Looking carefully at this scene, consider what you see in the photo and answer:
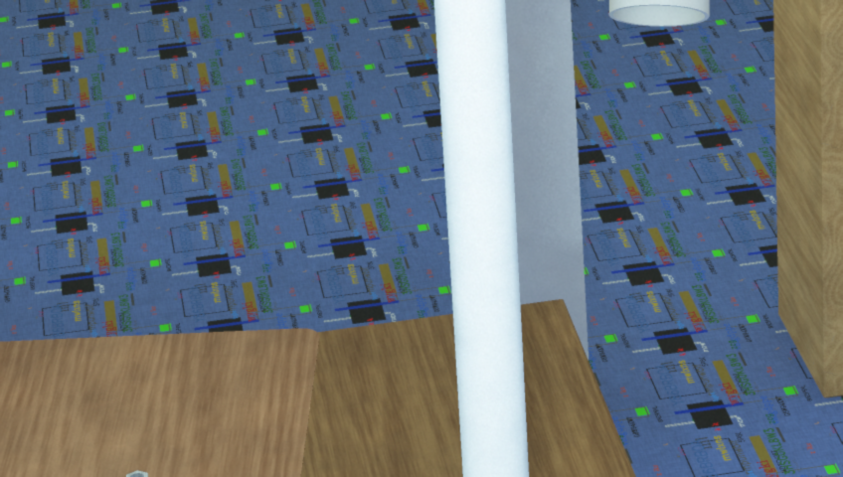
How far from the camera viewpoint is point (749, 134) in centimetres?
435.6

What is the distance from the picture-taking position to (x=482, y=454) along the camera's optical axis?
5.667 feet

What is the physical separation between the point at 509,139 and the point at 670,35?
3077mm

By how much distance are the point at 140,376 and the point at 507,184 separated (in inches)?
29.77

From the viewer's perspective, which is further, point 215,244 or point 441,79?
point 215,244

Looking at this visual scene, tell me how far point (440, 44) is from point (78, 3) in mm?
3431

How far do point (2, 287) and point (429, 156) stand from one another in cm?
68.7

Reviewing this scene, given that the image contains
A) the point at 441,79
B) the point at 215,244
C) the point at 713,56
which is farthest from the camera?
the point at 713,56

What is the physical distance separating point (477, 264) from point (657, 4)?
1.607ft

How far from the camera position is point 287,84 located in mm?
4633

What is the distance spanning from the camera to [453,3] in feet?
5.270

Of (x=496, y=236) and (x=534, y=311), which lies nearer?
(x=496, y=236)

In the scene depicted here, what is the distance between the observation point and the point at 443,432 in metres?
2.240

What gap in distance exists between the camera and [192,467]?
222.0 cm

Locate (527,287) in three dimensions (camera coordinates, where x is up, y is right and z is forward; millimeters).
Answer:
(-60, 130, 3587)

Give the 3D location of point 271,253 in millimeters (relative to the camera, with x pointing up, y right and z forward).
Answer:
(-22, -211, 4126)

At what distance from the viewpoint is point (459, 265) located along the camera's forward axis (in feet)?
5.510

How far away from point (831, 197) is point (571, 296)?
341 mm

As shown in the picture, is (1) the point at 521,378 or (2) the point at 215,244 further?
(2) the point at 215,244

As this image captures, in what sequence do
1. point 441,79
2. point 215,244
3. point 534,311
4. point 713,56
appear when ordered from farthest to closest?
point 713,56
point 215,244
point 534,311
point 441,79

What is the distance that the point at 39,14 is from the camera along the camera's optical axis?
4.961 m

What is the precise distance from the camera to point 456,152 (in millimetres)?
1647

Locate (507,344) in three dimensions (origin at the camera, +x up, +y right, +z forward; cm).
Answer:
(-6.2, 5.0, 169.8)
